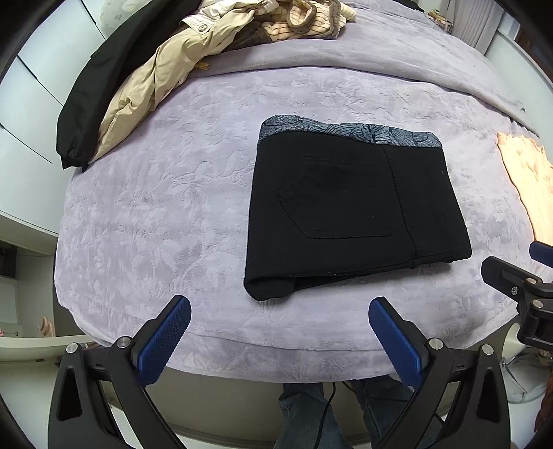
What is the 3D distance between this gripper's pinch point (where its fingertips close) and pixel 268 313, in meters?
0.12

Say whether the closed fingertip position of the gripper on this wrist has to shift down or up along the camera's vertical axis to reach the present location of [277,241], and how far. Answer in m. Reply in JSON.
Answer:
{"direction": "up", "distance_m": 0.028}

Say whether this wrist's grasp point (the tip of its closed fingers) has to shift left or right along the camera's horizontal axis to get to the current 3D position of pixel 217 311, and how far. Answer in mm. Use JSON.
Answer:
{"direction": "left", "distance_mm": 73}

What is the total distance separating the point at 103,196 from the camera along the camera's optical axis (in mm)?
313

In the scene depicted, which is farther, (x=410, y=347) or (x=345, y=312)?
(x=345, y=312)

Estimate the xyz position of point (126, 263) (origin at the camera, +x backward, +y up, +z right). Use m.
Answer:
(-0.275, -0.044, -0.240)

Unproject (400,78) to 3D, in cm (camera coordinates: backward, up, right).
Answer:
(-31.9, 35.4, 27.9)

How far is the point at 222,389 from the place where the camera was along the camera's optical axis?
2.337 ft

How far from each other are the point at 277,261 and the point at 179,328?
134 millimetres

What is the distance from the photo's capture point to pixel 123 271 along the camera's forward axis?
0.27 meters

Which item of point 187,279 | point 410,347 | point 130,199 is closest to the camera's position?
point 410,347

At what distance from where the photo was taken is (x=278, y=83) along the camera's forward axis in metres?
0.33

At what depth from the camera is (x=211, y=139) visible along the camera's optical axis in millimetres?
316

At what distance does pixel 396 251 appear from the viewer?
19.9cm

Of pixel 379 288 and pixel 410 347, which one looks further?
pixel 379 288

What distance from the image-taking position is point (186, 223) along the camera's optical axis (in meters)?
0.28

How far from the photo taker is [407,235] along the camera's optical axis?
0.20 meters

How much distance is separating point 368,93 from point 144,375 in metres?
0.47

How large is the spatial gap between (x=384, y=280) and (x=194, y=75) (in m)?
0.54

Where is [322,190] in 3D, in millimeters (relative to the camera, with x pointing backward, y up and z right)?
(-227, 49, 50)

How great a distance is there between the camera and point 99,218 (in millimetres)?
301

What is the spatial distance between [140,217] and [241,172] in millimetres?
182

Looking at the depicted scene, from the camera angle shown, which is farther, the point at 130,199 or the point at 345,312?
the point at 130,199

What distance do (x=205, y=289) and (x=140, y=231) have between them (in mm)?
150

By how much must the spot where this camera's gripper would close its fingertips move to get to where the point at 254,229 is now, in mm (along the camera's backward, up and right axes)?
(-100, 42, -24)

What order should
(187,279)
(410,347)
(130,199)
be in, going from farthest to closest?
(130,199)
(187,279)
(410,347)

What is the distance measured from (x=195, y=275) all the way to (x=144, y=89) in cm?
37.4
